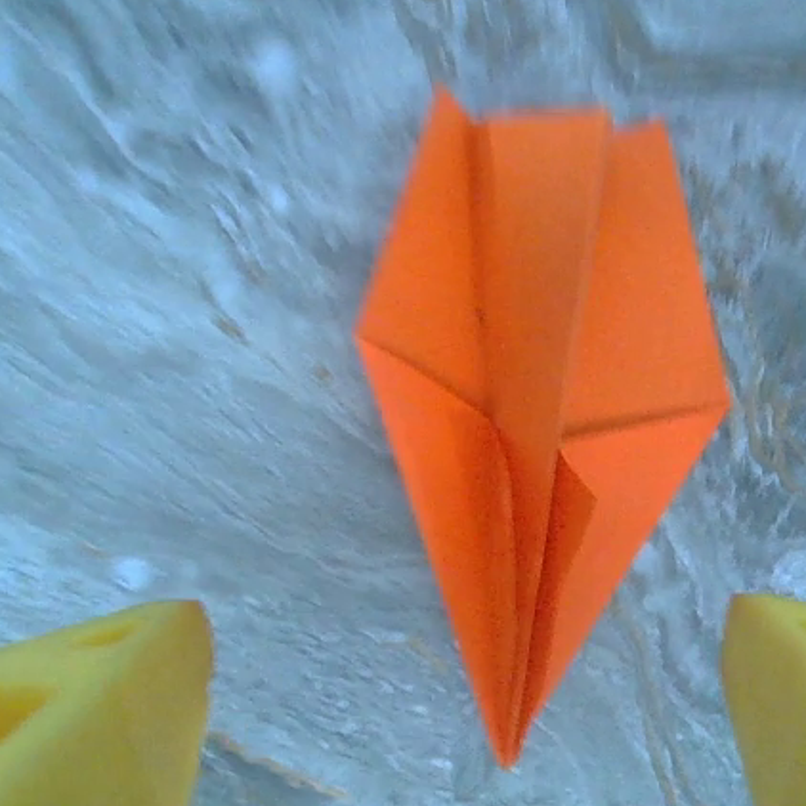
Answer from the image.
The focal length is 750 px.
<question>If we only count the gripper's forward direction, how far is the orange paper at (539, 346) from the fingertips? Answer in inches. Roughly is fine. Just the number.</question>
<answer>5</answer>
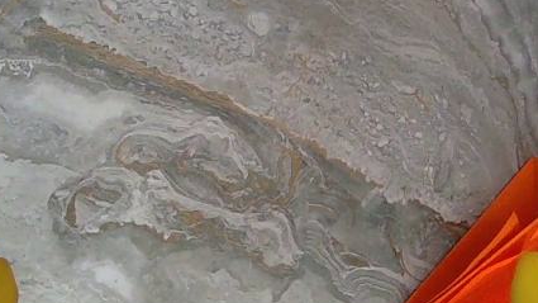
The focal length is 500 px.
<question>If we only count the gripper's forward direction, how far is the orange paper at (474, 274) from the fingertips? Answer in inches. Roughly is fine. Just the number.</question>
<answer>4</answer>
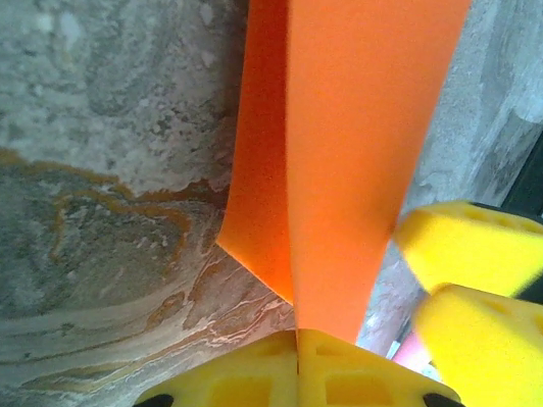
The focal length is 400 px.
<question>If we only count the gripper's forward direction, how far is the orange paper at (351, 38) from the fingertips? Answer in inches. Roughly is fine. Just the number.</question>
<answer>1</answer>
